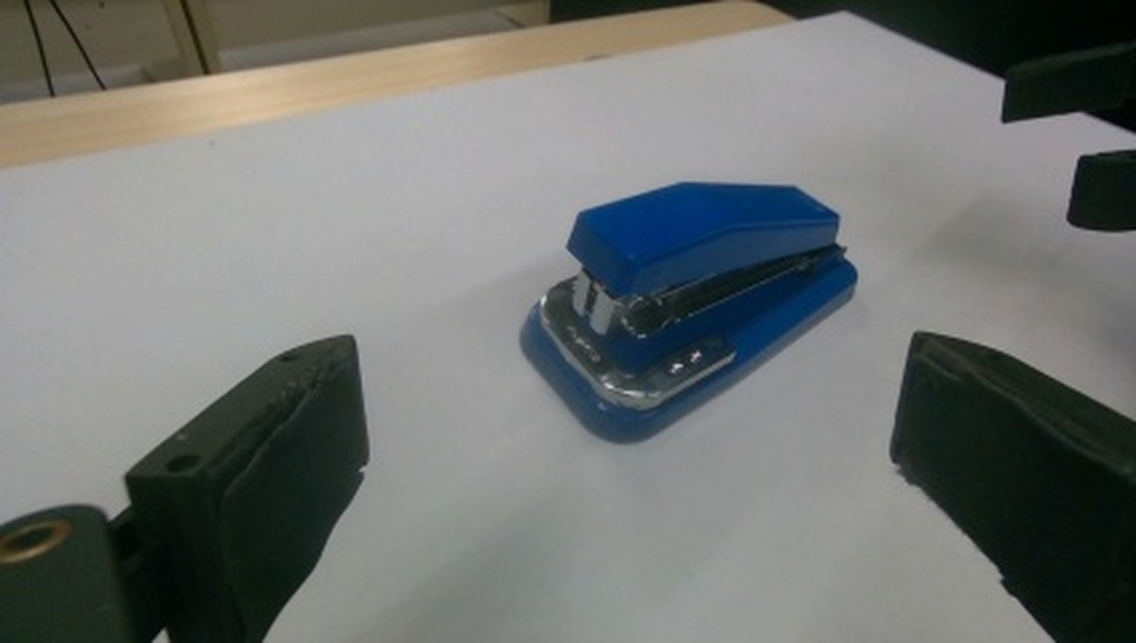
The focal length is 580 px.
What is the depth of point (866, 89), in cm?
38.4
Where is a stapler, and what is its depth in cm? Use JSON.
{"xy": [716, 271], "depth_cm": 17.1}
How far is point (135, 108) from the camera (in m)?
0.29
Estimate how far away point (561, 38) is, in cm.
43.2
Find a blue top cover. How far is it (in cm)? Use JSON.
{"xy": [692, 231], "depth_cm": 15.4}
